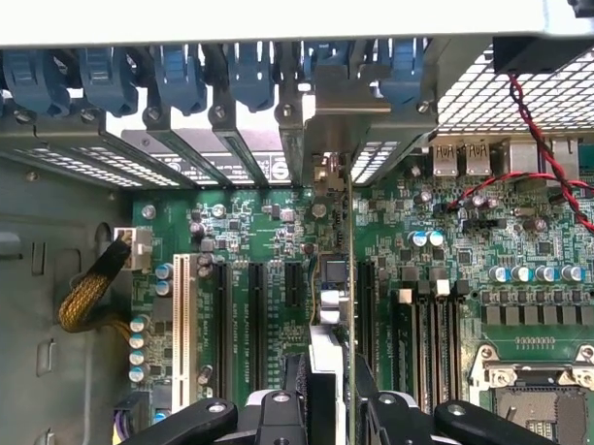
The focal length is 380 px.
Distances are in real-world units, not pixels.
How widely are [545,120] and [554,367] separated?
13.3cm

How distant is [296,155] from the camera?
15.0cm

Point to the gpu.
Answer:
(334, 282)

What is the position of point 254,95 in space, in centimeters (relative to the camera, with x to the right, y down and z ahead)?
(-1.2, -3.5, 10.6)

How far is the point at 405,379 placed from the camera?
0.21 meters

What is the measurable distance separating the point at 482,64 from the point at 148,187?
175 mm

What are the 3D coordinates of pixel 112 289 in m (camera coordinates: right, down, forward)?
(-0.102, 0.037, 0.209)

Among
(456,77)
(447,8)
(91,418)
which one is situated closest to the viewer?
(447,8)

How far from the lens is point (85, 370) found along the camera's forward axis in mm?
189

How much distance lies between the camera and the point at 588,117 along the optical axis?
169mm

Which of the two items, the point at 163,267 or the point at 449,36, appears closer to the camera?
the point at 449,36

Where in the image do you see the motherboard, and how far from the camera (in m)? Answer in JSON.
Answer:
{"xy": [529, 268], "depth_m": 0.218}

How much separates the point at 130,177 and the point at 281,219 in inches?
3.33

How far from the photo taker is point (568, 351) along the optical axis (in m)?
0.21

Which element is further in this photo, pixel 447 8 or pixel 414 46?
pixel 414 46

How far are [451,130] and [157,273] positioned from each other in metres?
0.17

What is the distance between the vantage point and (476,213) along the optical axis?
22.1 centimetres

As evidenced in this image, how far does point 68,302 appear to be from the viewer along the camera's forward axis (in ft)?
0.51

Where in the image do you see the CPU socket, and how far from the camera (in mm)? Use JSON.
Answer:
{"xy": [539, 404], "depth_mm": 210}

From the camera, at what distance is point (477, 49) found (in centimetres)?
10.6
